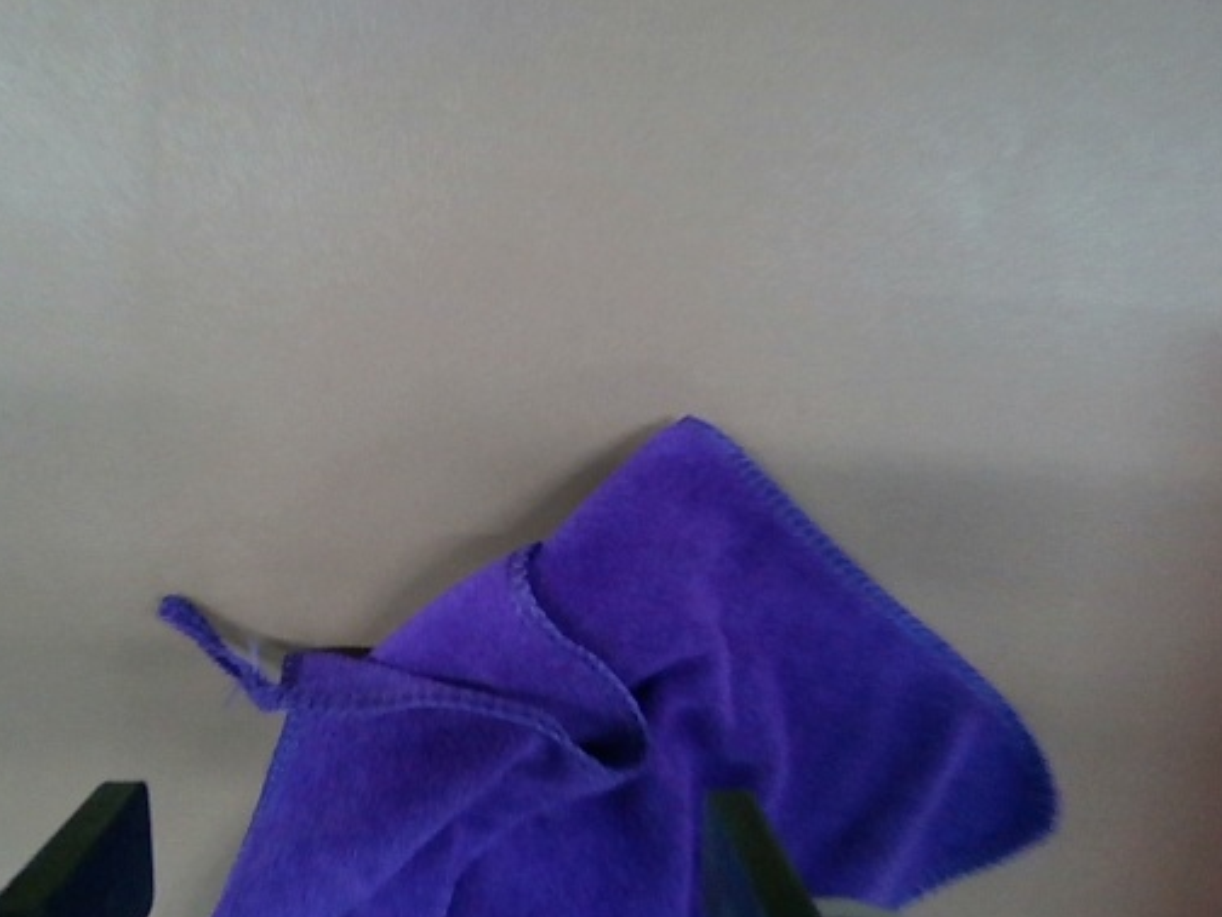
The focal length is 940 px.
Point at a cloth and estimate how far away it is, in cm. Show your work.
Position in the image: (469, 862)
Endpoints: (228, 880), (937, 636)
Span in pixels = √((937 − 228)² + (880 − 636)²) = 750 px
Physical span ≈ 20.5 cm
Depth = focal length × physical span ÷ span in pixels = 940 × 20.5 ÷ 750 = 25.7 cm
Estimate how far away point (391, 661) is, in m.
0.25
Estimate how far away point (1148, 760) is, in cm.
26.8
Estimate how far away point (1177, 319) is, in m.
0.24
